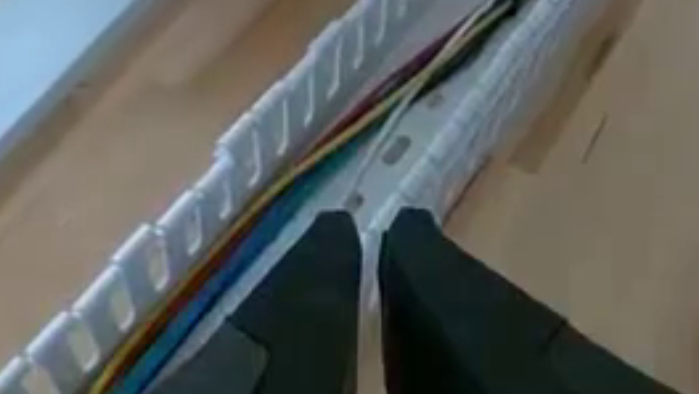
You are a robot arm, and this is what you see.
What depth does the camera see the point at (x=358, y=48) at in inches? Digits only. 11.1
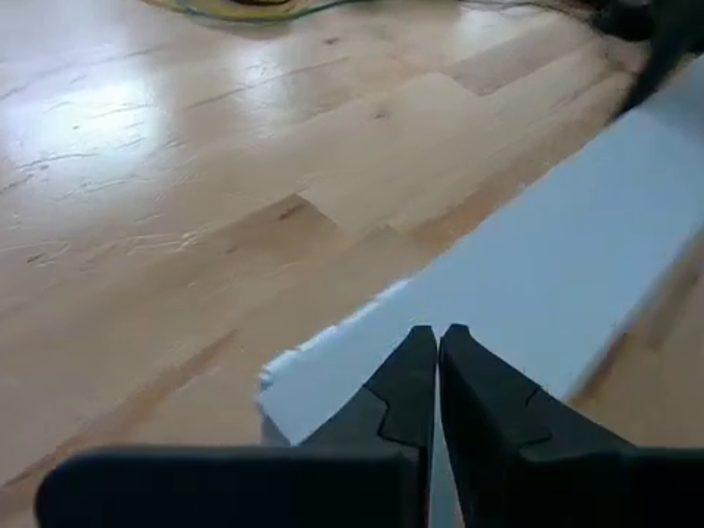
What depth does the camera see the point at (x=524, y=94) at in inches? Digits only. 14.0
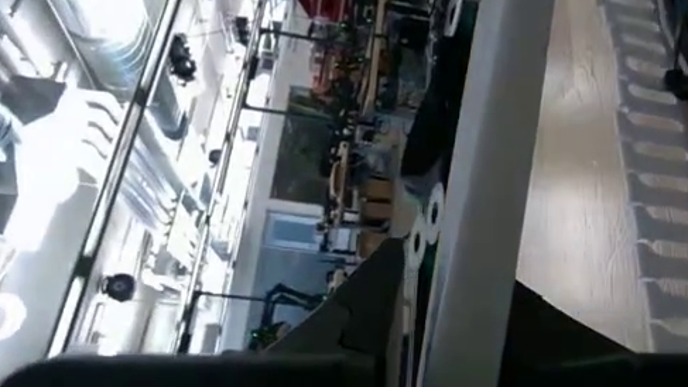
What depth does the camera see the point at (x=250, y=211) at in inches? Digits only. 153.5
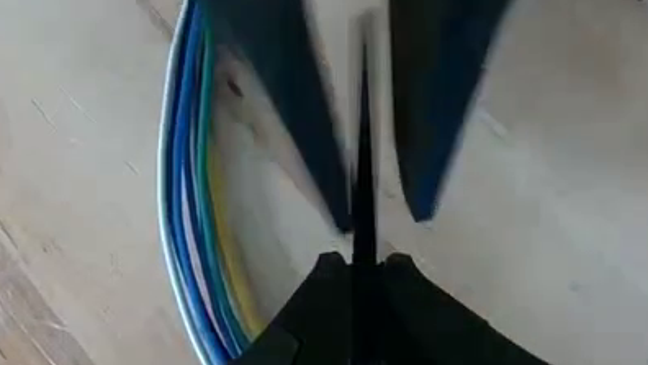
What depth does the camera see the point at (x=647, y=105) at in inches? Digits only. 5.3
